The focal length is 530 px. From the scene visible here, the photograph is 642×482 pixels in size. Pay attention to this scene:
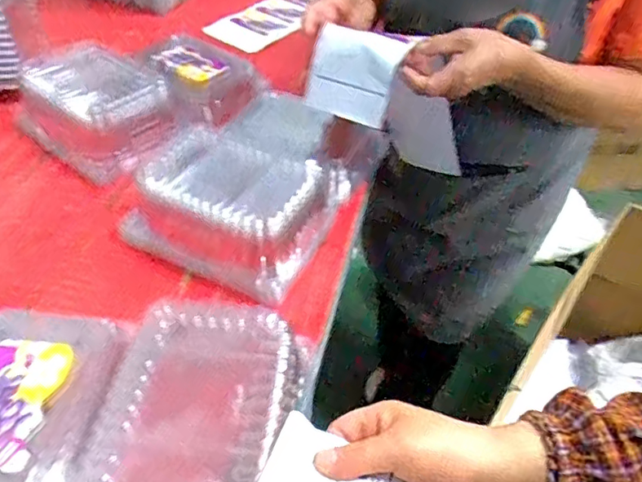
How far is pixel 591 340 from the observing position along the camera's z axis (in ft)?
4.398

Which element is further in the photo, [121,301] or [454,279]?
[454,279]

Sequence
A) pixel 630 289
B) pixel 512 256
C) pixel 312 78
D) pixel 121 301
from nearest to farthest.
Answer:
pixel 121 301
pixel 312 78
pixel 512 256
pixel 630 289

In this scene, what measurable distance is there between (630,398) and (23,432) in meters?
0.449

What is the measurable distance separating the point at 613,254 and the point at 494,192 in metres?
0.502

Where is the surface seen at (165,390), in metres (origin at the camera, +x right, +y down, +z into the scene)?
(-0.113, 0.109, 0.385)

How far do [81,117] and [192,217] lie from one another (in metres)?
0.224

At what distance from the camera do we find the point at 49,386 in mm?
427

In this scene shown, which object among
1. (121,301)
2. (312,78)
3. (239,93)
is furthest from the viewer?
(239,93)

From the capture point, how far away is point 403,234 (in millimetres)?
1039

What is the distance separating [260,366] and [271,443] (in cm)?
5.9

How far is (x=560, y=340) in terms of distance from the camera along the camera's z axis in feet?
4.466

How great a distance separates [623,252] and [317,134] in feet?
2.755

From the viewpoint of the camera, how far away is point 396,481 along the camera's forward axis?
1.151ft

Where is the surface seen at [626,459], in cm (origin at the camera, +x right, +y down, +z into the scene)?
(20.0, 14.3, 34.6)

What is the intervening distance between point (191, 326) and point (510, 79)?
0.467 m

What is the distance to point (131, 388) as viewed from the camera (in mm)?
382

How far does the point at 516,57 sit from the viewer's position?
1.954 ft

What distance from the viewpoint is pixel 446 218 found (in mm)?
925

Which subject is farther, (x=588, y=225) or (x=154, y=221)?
(x=588, y=225)

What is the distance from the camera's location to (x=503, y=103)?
66.9 cm

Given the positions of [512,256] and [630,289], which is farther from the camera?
[630,289]

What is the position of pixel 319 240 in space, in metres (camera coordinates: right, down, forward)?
(-0.002, -0.001, 0.585)
